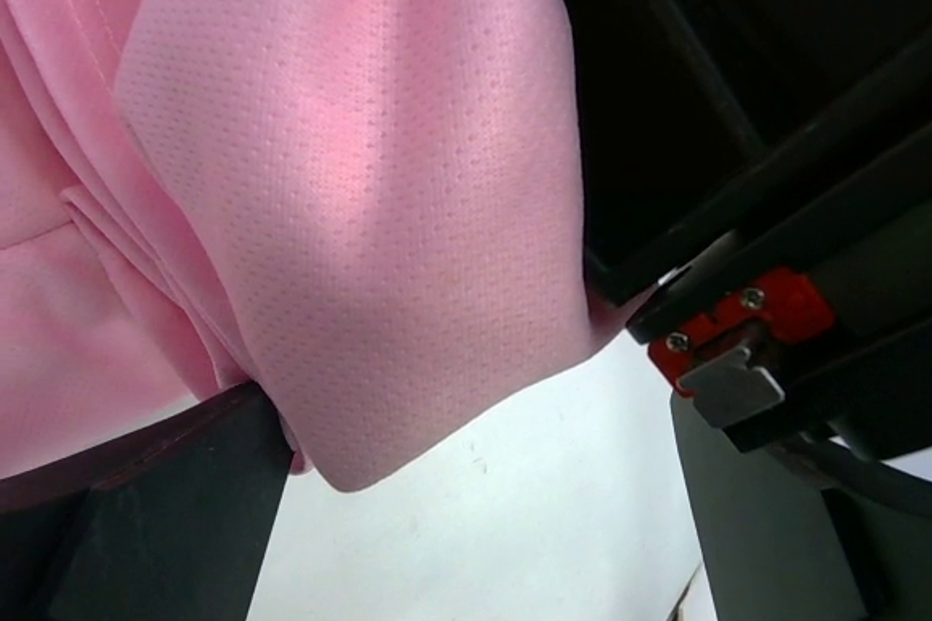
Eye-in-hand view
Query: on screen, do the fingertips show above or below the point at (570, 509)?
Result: above
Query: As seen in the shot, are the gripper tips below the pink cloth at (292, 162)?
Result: yes
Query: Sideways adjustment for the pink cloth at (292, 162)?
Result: 0.7 inches left
